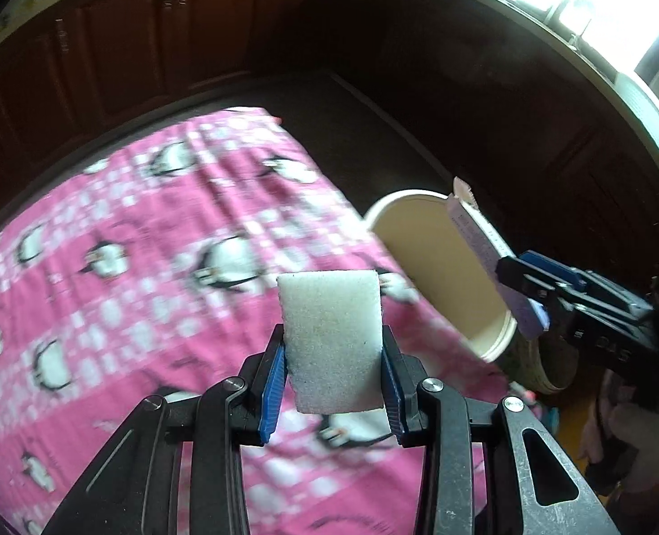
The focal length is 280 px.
<question>Depth estimate for the spot at pixel (477, 167), please. Use cm. Just the number.</question>
<answer>91.3</answer>
<question>The spot at pixel (407, 116): less than 50 cm from camera? True or false?</question>
<answer>False.</answer>
<question>How much distance separates the camera from the spot at pixel (450, 177), in cm? Just the number.</question>
<answer>104.8</answer>
